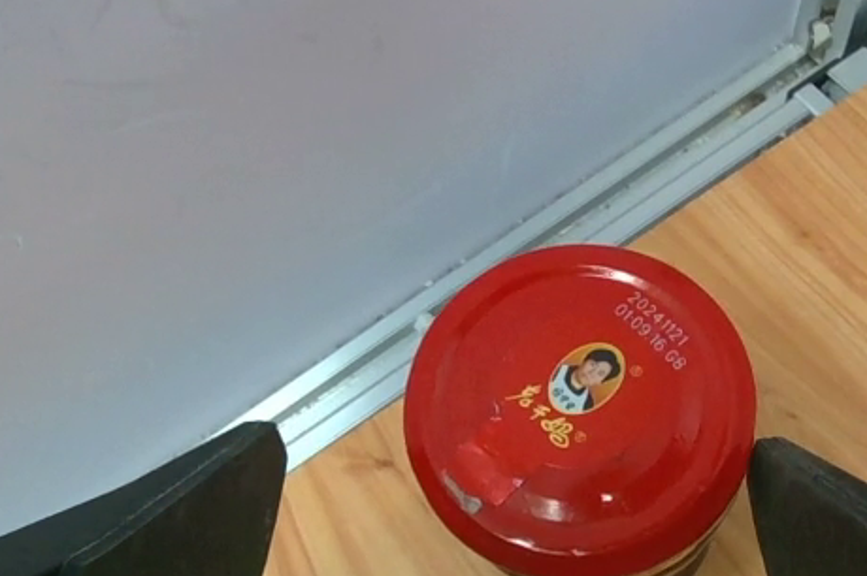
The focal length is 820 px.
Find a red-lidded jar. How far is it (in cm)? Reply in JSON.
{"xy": [581, 390], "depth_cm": 15.2}
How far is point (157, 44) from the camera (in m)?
0.201
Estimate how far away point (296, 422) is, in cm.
36.0
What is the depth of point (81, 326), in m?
0.260
